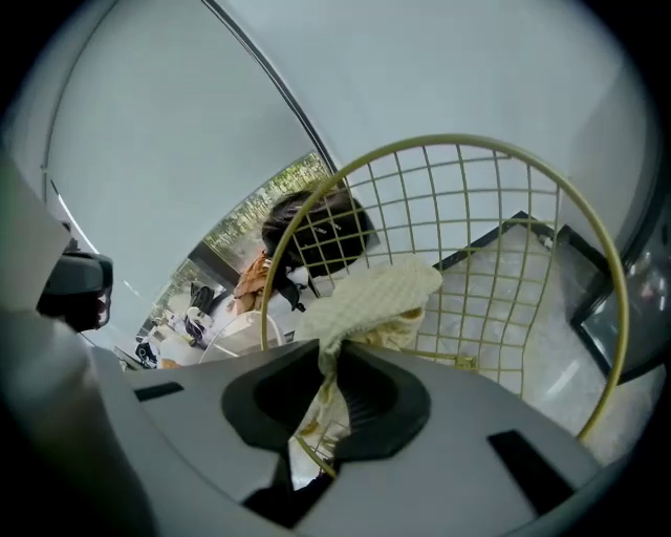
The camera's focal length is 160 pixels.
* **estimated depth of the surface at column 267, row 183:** 59.9 centimeters
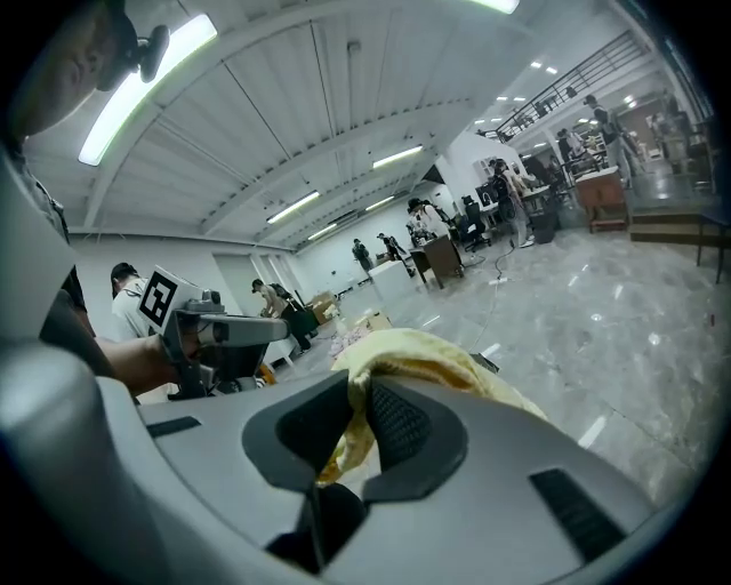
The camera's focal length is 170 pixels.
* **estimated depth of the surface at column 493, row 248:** 292.6 centimeters
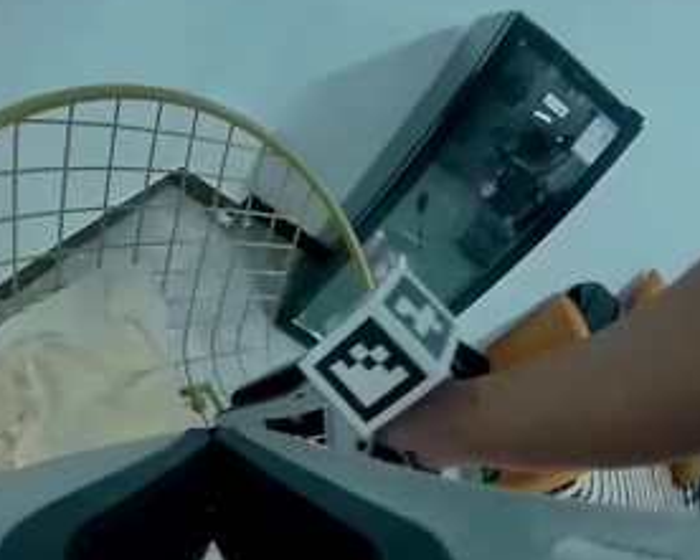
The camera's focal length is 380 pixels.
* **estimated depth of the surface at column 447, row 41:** 111.5 centimeters
